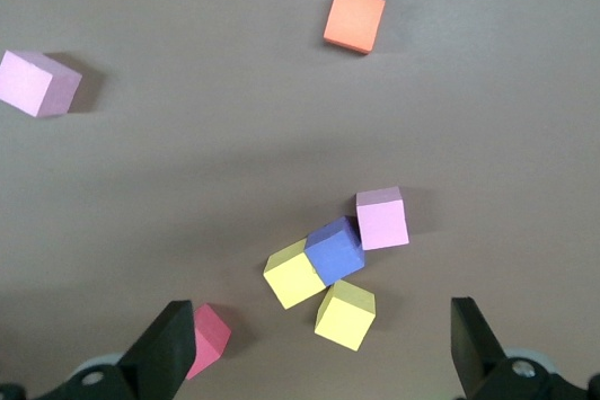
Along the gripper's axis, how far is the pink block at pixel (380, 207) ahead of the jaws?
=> Something like 390 millimetres.
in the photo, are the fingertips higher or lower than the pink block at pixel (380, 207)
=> The fingertips are lower in the photo.
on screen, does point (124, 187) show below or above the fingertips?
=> Point (124, 187) appears above the fingertips in the 2D image.
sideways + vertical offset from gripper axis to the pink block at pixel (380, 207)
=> Shift 50 millimetres right and 63 millimetres down.
